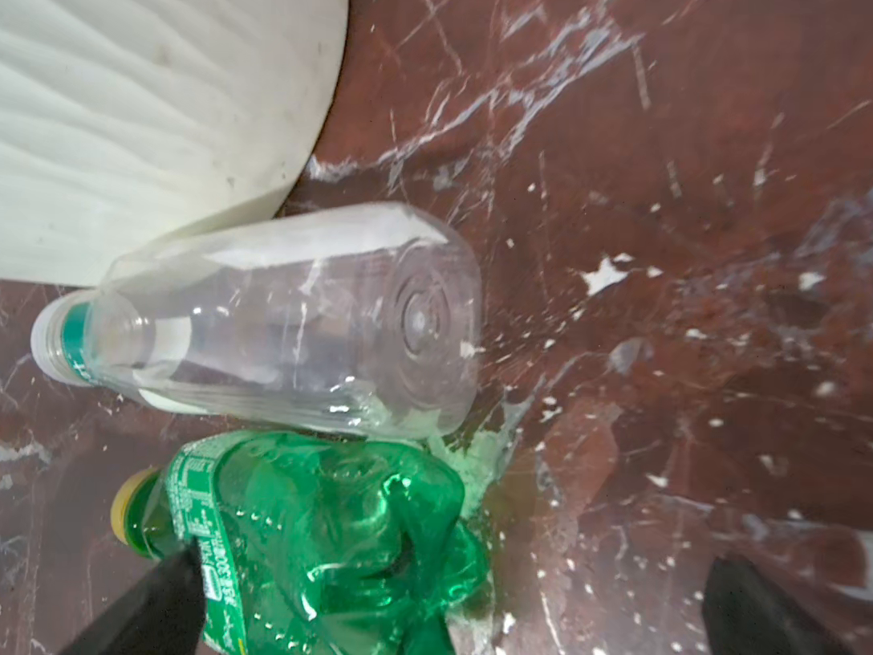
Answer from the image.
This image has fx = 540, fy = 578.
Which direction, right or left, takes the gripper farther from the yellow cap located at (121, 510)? Right
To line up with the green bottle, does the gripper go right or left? Left
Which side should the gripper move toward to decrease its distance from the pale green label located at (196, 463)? Left
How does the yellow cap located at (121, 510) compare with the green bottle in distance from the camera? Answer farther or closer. Farther
